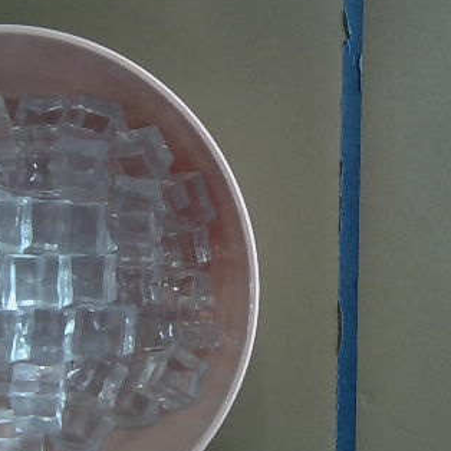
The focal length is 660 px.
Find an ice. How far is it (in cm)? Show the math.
Pixel: (33, 280)
Endpoints: (35, 256), (35, 306)
Apparent size = 306 - 256 = 50 px
Actual size ≈ 2.2 cm
Depth = focal length × actual size / apparent size = 660 × 2.2 / 50 = 29.0 cm
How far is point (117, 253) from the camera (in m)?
0.302
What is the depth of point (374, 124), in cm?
34.4
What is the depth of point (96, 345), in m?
0.302
